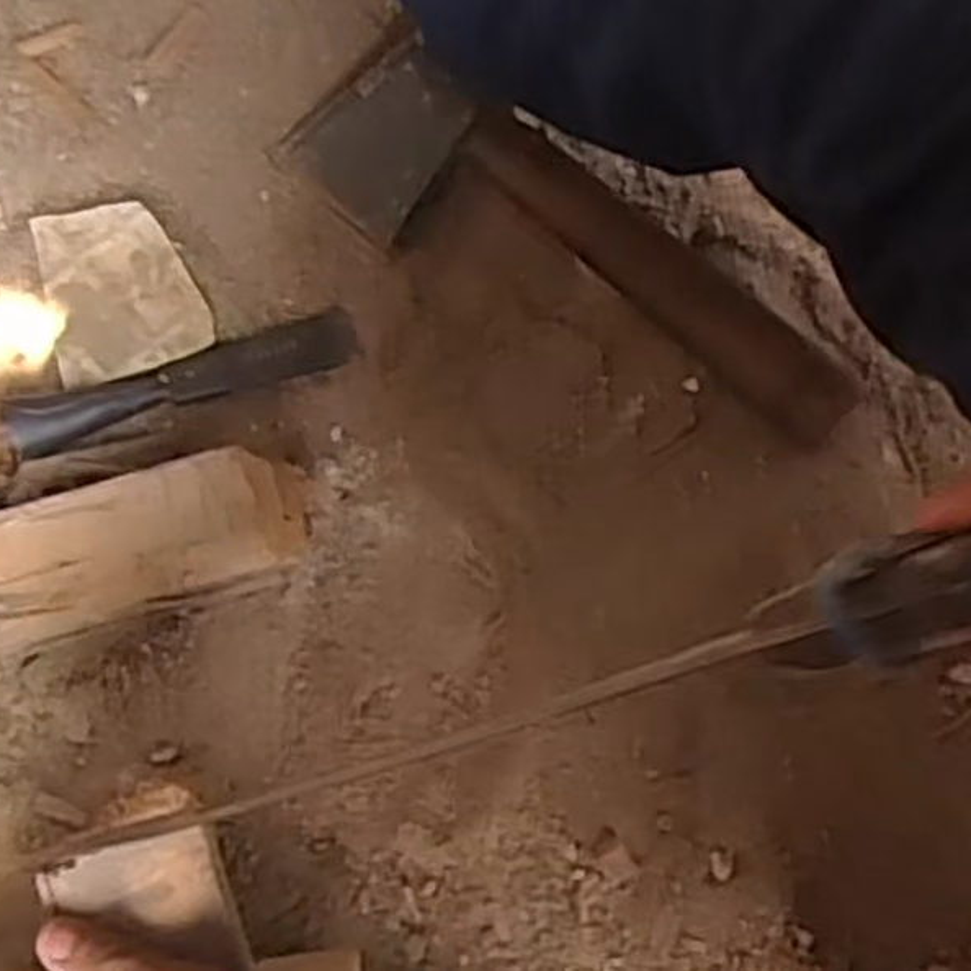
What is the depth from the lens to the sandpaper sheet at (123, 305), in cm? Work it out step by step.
Edges: (108, 203), (142, 372)
Real span across the view: about 7.9 cm
Span in pixels = sqrt((142 - 108)^2 + (372 - 203)^2) = 172 px
Focal length: about 1220 px
Depth = focal length * real span / span in pixels = 1220 * 7.9 / 172 = 56.0 cm
